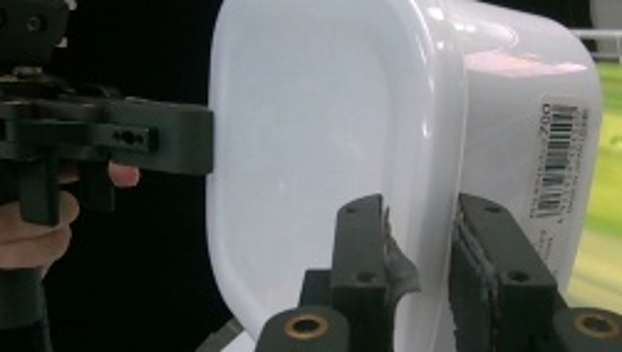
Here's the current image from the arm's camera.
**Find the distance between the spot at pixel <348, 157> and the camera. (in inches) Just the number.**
5.1

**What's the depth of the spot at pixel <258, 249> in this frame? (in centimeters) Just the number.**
18.2

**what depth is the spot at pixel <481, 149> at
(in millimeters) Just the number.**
113

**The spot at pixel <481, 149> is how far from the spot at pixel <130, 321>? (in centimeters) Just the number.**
118.9

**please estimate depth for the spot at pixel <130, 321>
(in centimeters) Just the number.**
118.0

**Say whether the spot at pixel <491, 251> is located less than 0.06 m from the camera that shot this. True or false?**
false

